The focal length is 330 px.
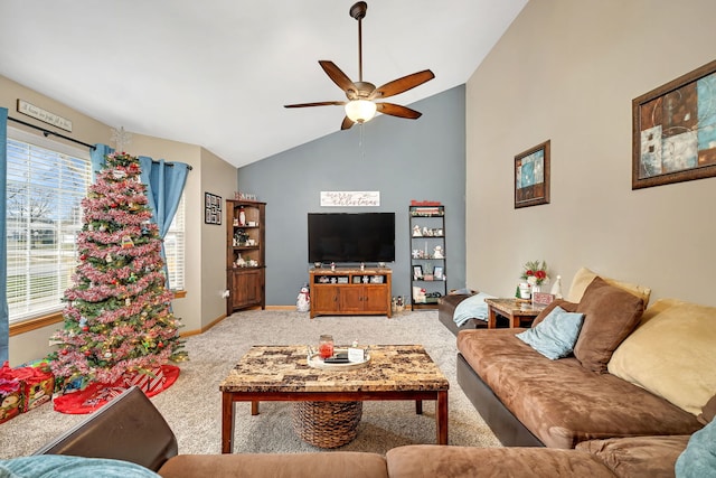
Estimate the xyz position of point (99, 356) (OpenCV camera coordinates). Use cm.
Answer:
(-198, 90, 250)

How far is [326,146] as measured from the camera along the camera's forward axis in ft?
18.9

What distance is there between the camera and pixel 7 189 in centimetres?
261

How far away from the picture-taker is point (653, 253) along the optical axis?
2150mm

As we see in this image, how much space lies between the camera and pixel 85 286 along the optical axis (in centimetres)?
258

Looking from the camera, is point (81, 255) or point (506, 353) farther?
point (81, 255)

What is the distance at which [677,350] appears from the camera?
1.54 metres

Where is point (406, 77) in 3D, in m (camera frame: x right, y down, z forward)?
(0.36, -1.20, 2.44)

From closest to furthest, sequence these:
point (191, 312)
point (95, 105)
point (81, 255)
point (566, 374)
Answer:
1. point (566, 374)
2. point (81, 255)
3. point (95, 105)
4. point (191, 312)

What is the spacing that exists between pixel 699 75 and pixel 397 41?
2.59 meters

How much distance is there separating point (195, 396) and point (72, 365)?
3.02 feet

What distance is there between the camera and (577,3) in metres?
2.79

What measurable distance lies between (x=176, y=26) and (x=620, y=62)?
326 centimetres

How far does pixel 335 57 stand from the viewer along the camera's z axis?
137 inches

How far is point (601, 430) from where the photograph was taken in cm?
135

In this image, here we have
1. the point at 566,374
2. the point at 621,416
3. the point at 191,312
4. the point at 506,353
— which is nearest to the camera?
the point at 621,416

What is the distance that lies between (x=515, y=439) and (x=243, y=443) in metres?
1.55

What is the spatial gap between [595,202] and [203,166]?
446cm

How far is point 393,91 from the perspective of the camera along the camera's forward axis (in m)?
2.58

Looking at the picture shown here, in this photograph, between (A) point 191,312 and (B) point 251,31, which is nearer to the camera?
(B) point 251,31

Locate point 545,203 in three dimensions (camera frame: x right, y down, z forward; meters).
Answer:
(1.91, -0.37, 3.34)

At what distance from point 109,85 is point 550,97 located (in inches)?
160

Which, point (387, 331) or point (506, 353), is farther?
point (387, 331)
